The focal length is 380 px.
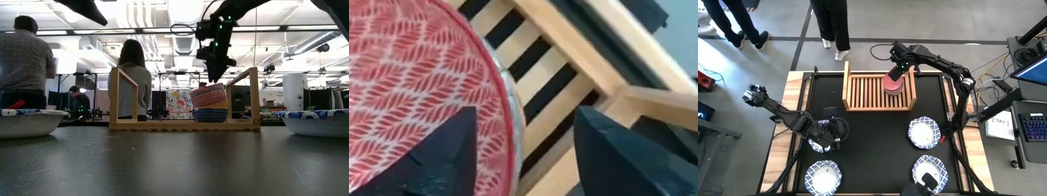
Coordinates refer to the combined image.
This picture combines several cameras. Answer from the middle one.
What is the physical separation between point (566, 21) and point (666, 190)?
0.690 ft

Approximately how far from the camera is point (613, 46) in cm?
27.8

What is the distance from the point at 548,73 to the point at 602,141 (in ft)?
0.641

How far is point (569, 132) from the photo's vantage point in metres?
0.285

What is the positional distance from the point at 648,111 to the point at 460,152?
0.193m

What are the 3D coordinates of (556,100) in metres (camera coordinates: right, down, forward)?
(0.023, 0.001, 0.284)

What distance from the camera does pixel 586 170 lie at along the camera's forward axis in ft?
0.324

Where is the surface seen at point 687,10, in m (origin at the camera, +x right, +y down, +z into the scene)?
(0.523, -0.282, 1.228)

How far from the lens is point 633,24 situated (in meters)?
0.282

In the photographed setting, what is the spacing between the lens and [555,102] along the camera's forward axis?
0.284 metres

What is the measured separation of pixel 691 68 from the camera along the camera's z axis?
1.244 meters

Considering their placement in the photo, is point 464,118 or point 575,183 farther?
point 575,183

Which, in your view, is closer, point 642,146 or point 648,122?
point 642,146

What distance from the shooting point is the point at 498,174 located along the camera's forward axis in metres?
0.147

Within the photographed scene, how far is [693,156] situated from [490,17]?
7.27 inches

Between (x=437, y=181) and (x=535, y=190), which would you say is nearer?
(x=437, y=181)

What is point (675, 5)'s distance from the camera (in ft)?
4.000
